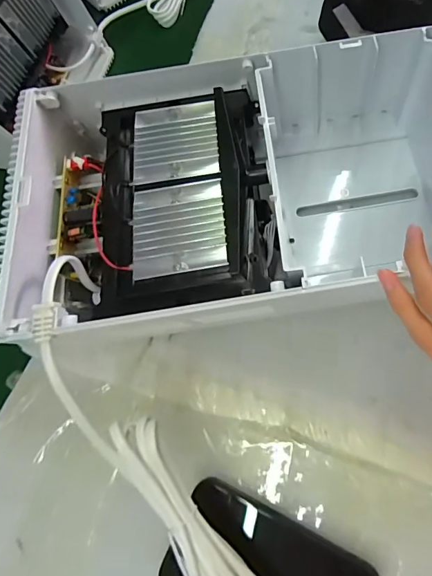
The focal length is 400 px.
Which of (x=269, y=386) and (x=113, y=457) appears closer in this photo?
(x=113, y=457)

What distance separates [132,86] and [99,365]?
245mm

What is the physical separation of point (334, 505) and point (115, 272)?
0.247 metres

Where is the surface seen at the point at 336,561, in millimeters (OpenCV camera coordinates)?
(94, 187, 339)

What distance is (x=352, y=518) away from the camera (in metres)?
0.349

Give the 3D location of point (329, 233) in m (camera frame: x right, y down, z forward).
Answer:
(0.114, -0.056, 0.380)

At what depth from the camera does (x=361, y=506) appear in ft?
1.138

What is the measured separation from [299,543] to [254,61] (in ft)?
1.211

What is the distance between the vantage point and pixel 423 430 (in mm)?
336

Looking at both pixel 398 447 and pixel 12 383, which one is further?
pixel 12 383

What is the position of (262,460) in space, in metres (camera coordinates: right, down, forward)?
(0.044, 0.130, 0.370)

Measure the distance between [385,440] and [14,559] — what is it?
29.8 centimetres

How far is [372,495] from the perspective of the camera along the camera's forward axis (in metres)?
0.344

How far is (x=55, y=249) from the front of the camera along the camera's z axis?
33.9 cm

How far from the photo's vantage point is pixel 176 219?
1.098 feet

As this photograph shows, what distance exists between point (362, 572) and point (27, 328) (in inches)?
11.35

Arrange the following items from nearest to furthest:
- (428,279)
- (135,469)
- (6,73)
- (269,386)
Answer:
1. (428,279)
2. (135,469)
3. (269,386)
4. (6,73)

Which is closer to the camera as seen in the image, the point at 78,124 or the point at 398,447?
the point at 398,447

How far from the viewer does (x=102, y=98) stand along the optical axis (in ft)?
1.104

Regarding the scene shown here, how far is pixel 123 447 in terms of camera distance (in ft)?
1.059

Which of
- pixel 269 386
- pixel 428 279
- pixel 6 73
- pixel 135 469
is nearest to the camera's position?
pixel 428 279

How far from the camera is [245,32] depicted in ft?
1.537
